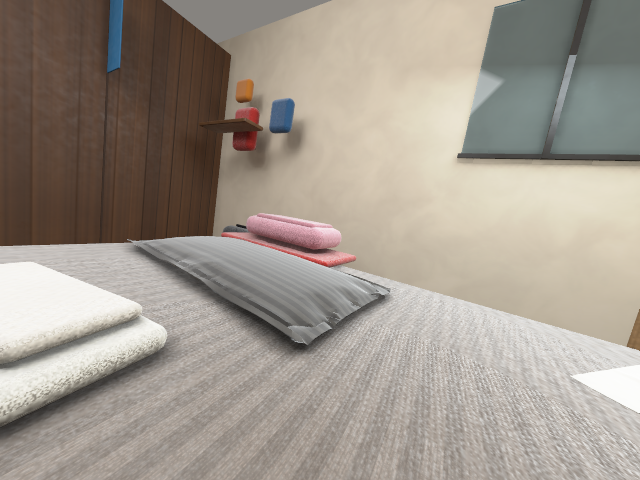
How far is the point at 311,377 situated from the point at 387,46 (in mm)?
2381

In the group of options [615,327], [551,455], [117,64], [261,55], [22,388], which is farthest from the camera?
[261,55]

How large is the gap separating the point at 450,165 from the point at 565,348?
51.32 inches

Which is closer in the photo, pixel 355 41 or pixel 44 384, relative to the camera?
pixel 44 384

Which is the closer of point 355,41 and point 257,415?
point 257,415

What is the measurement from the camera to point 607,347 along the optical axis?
0.737 meters

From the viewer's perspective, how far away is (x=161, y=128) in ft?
7.679

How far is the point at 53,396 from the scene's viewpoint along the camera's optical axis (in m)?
0.269

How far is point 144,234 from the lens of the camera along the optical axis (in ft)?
7.874

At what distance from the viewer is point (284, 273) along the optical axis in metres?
0.724

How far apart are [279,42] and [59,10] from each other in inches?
67.12

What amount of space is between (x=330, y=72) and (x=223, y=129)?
3.877 ft

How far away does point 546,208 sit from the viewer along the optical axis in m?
1.384

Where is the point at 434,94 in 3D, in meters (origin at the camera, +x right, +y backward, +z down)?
(0.844, -1.678, -1.073)

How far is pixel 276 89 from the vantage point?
8.026 ft

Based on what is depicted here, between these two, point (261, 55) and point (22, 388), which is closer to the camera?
point (22, 388)

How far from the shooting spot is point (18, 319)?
0.299 m

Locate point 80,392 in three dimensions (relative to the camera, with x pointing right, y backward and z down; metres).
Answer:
(-0.315, -0.299, 0.200)

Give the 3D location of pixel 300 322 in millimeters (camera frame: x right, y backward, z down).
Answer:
(-44, -516, 187)

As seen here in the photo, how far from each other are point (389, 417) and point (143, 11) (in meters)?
3.343

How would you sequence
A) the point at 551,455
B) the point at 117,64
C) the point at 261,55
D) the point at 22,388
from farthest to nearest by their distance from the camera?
1. the point at 261,55
2. the point at 117,64
3. the point at 551,455
4. the point at 22,388

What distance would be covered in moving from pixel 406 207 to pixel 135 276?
1703 millimetres

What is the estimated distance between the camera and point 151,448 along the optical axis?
0.816 ft
